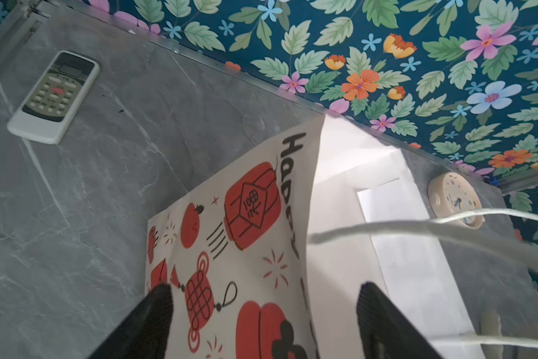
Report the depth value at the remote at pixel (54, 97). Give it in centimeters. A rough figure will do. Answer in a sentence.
Relative to the camera, the remote at pixel (54, 97) sits at a depth of 35 centimeters.
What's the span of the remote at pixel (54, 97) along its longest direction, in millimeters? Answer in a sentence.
From one end to the other, the remote at pixel (54, 97) is roughly 131 millimeters.
